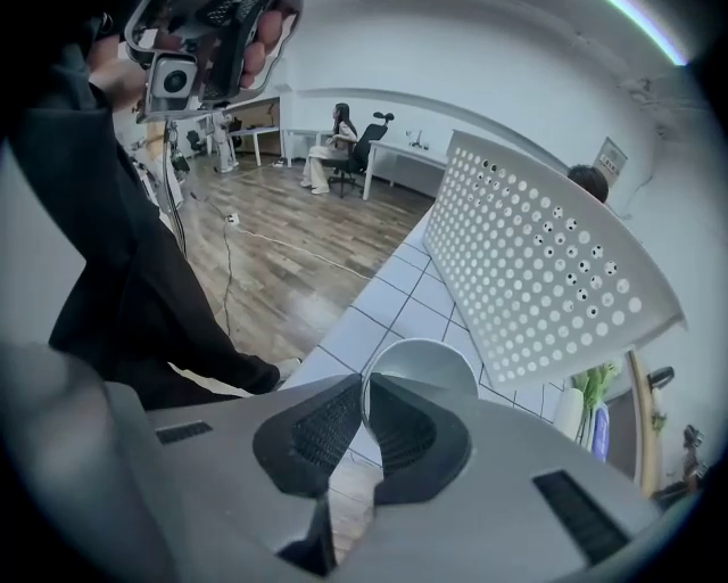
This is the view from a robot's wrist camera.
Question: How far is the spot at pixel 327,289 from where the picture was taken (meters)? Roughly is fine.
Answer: 1.21 m

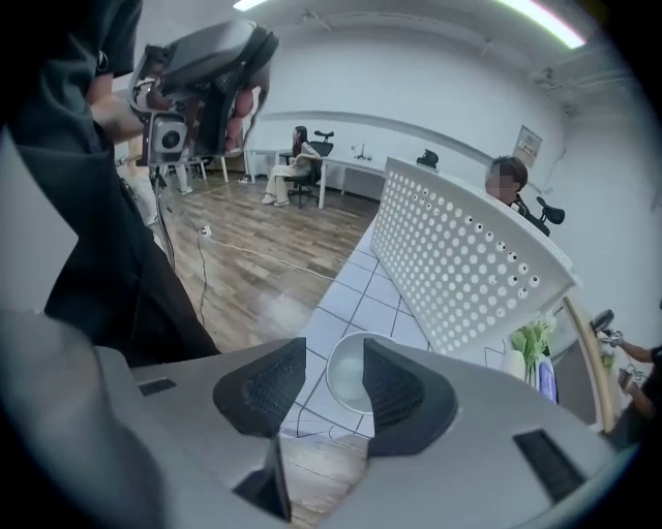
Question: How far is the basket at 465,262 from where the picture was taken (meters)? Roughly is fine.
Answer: 0.16 m

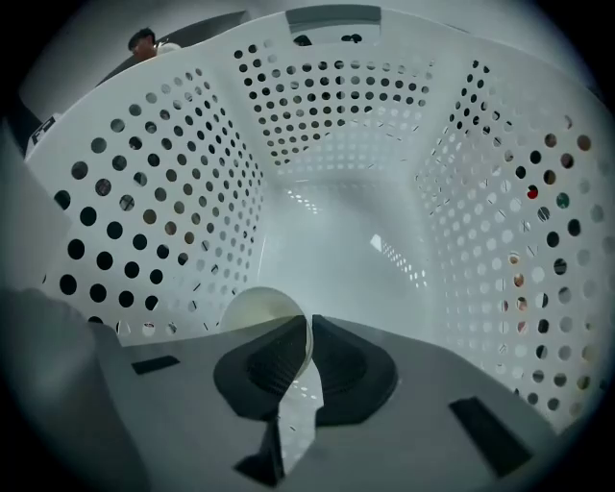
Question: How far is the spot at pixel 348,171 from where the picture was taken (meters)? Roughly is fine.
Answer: 0.18 m

